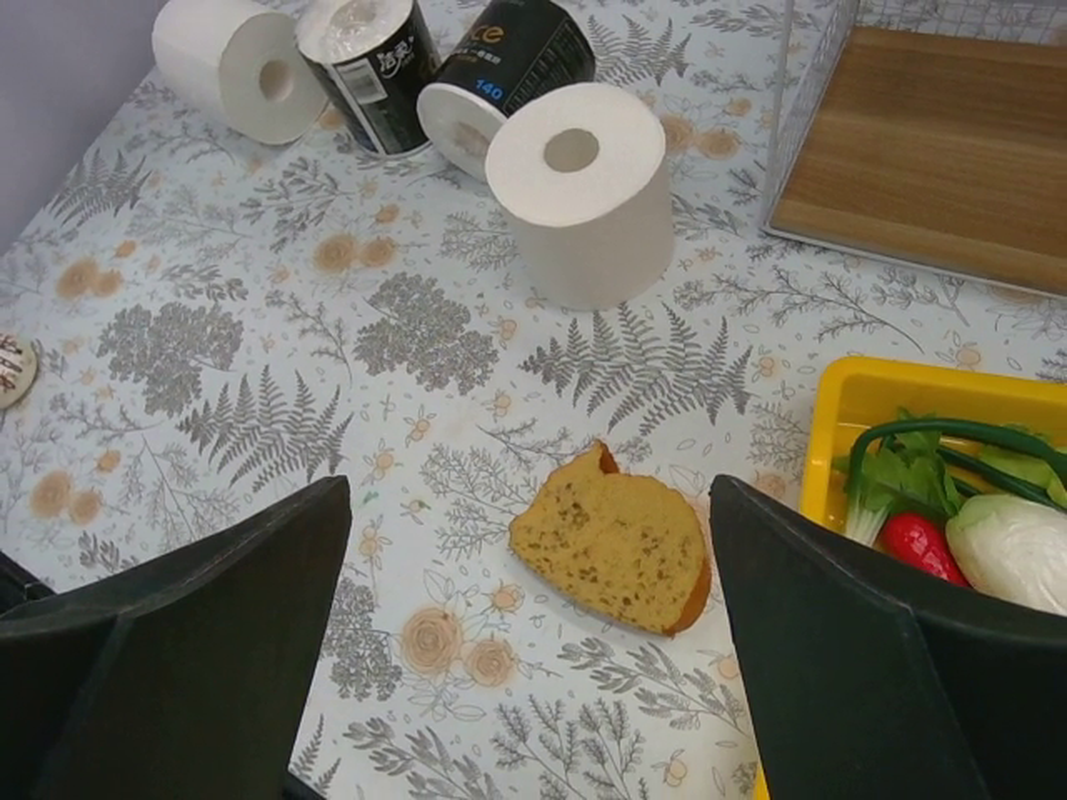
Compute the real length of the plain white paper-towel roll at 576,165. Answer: around 14.3 cm
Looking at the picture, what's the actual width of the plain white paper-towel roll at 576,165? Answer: around 9.8 cm
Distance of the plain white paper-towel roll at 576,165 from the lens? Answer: around 41.4 cm
